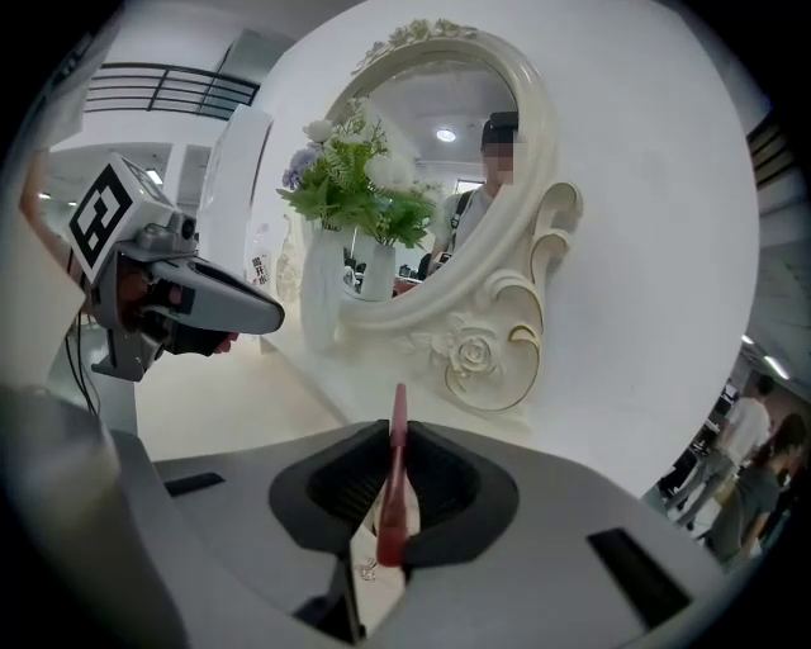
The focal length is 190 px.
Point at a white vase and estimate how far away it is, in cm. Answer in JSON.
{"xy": [322, 275], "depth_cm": 27.6}
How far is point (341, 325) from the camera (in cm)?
36.2
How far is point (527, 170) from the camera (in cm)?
15.8
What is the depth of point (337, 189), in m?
0.220
